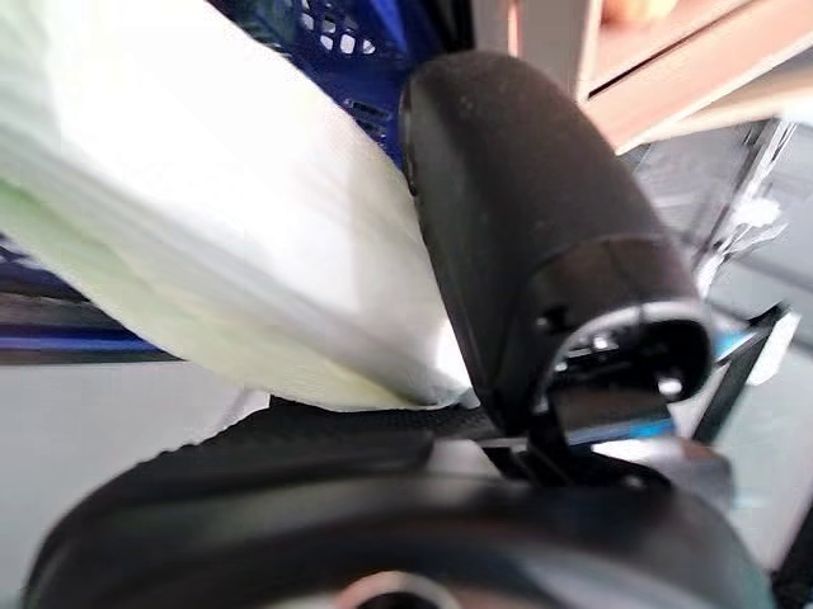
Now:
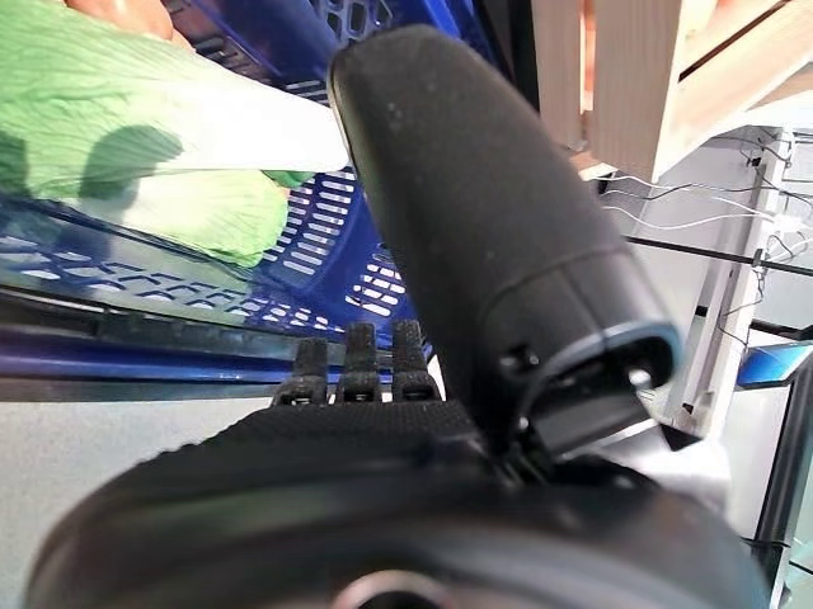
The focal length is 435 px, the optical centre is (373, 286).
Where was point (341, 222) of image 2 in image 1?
hidden
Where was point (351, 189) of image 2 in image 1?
hidden
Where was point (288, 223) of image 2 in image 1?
hidden
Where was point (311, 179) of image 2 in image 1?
hidden
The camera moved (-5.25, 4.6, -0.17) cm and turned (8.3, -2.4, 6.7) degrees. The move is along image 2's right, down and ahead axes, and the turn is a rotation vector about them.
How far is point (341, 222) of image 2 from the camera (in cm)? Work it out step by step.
In image 1: hidden, so can't triangulate
Estimated depth ≈ 48.7 cm
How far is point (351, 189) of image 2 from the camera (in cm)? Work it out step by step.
In image 1: hidden, so can't triangulate
Estimated depth ≈ 48.7 cm
